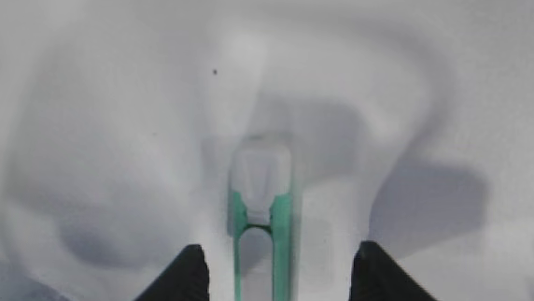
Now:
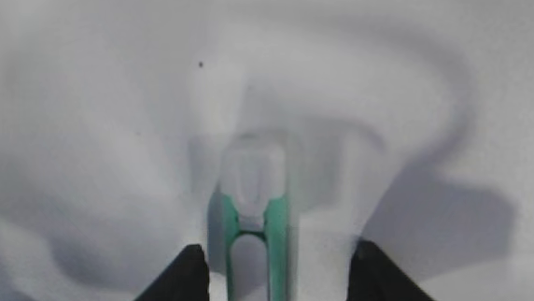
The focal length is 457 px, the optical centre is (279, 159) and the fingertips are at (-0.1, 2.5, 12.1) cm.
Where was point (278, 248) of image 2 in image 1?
[282, 240]
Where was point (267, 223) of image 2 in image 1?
[273, 218]
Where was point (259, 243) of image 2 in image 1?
[264, 235]
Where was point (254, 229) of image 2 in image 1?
[260, 223]
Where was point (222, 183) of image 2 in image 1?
[232, 180]
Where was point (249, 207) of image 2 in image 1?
[257, 203]
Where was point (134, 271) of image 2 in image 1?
[147, 258]
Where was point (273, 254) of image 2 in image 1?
[278, 246]
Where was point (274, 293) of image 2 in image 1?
[278, 282]
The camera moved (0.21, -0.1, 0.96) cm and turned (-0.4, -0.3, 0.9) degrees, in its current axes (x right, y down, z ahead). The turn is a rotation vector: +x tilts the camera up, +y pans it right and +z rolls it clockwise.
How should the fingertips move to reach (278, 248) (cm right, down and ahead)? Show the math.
In image 1: (282, 240)
Lens distortion: small
Without the rotation = (282, 240) rotated by (0.4, 0.3, -0.9) degrees = (286, 237)
Shift in y = 237 - 248 = -11 px
Pixels from centre = 237 - 159 = 78 px
Depth = (focal length · move down - pixels from centre · move ahead) / shift = (457 · (-0.1) - 78 · 0.96) / (-11) = (-45.7 - 74.88) / (-11) = -120.58 / (-11) = 11.0 cm
Right of the camera = (x - centre x) · depth / focal length = (278 - 279) · 11.0 / 457 = 0.0 cm
Down from the camera = (y - centre y) · depth / focal length = (248 - 159) · 11.0 / 457 = 2.1 cm
From the fingertips = (right, down, depth) - fingertips = (0.0, 2.1, 11.0) - (-0.1, 2.5, 12.1) = (0.1, -0.4, -1.1) cm
Is that point where the fingertips would close? yes
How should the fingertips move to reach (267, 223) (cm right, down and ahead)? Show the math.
In image 1: (273, 218)
Lens distortion: small
Without the rotation = (273, 218) rotated by (0.4, 0.3, -0.9) degrees = (276, 215)
Shift in x = 276 - 267 = 9 px, too small to triangulate
Estimated depth ≈ 11.1 cm
Right of the camera = (x - centre x) · depth / focal length = (267 - 279) · 11.1 / 457 = -0.3 cm
Down from the camera = (y - centre y) · depth / focal length = (223 - 159) · 11.1 / 457 = 1.6 cm
From the fingertips = (right, down, depth) - fingertips = (-0.3, 1.6, 11.1) - (-0.1, 2.5, 12.1) = (-0.2, -0.9, -1.0) cm
Is that point where the fingertips would close? maybe
